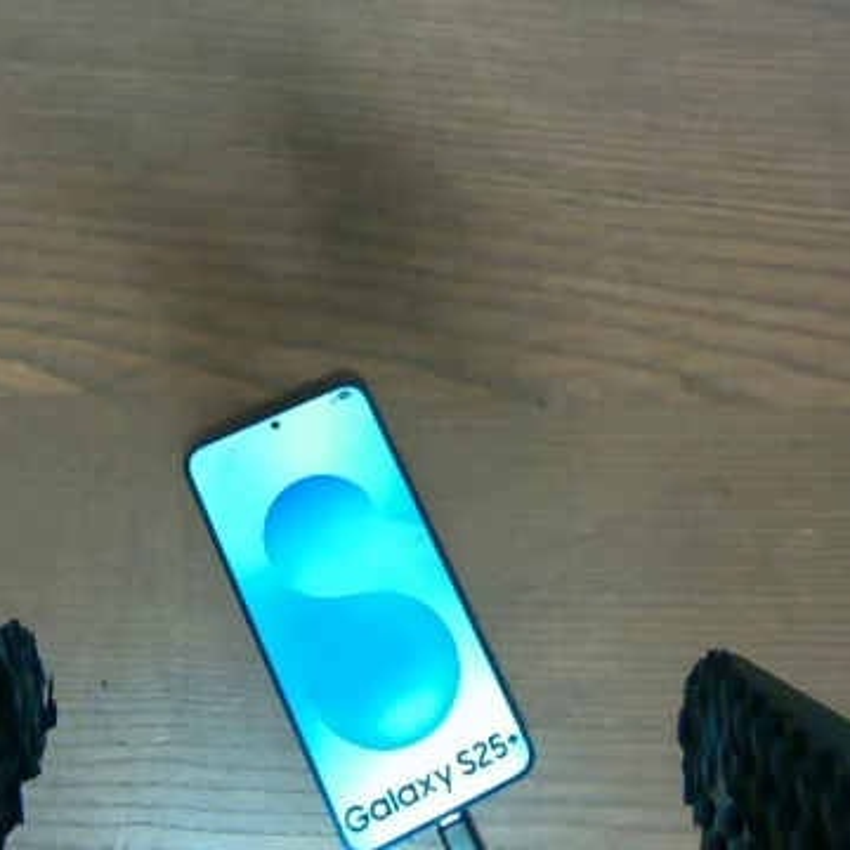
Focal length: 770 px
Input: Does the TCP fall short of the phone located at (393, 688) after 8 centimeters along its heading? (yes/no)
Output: yes
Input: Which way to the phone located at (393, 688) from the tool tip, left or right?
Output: right
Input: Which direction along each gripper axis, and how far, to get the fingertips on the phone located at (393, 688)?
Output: right 1.1 centimeters, down 13.3 centimeters, forward 13.4 centimeters
